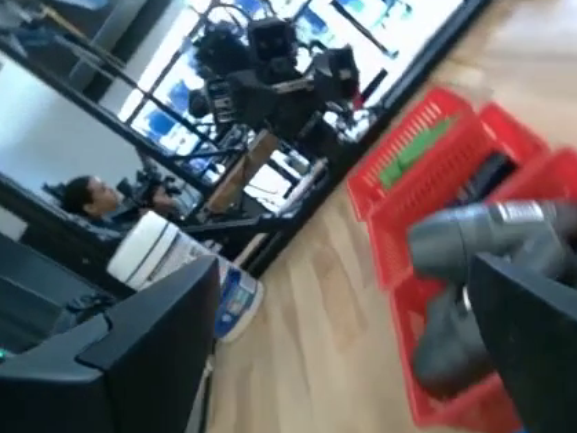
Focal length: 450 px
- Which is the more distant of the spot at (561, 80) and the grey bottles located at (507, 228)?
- the spot at (561, 80)
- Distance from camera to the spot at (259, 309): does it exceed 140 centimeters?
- nope
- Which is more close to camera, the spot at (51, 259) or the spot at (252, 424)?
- Pretty sure it's the spot at (252, 424).
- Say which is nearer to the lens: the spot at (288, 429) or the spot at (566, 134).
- It's the spot at (566, 134).
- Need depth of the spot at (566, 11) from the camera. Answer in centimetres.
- Looks like 45.9 centimeters.
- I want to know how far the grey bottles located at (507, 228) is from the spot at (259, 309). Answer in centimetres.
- Somewhere around 48.9 centimeters.
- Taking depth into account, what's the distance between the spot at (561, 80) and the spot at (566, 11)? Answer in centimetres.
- That's roughly 12.4 centimeters.
